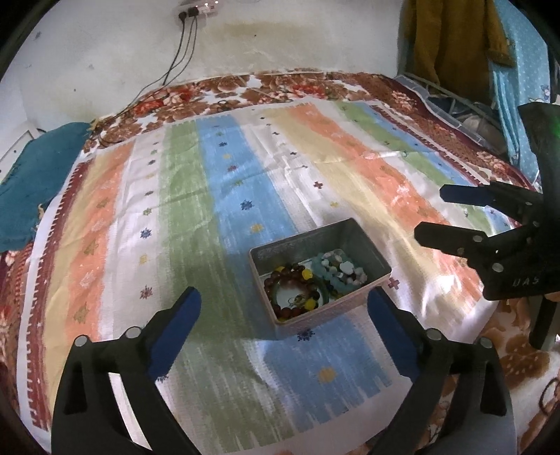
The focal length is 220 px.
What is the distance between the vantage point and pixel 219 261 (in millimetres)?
291

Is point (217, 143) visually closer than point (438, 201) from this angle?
No

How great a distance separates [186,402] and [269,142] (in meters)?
0.534

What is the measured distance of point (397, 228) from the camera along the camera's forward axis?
0.338 metres

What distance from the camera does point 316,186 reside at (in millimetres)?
397

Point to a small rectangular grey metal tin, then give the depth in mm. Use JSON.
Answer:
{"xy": [364, 241], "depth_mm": 253}

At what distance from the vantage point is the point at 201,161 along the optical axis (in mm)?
446

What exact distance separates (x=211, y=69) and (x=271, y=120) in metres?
0.480

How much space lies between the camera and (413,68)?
82.5 centimetres

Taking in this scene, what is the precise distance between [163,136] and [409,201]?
679mm

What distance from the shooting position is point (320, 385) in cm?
18.5

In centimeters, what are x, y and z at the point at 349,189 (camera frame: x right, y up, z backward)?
(12.7, 8.1, -39.5)

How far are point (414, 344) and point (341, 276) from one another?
211 mm

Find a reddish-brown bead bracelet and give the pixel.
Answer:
(280, 280)

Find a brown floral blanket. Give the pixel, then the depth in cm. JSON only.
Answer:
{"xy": [287, 87], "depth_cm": 75.9}

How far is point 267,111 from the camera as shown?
0.646m

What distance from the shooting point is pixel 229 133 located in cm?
52.9

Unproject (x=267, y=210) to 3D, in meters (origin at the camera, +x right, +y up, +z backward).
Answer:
(-0.027, 0.034, -0.358)

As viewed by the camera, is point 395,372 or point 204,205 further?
point 204,205

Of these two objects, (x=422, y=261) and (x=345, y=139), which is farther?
(x=345, y=139)
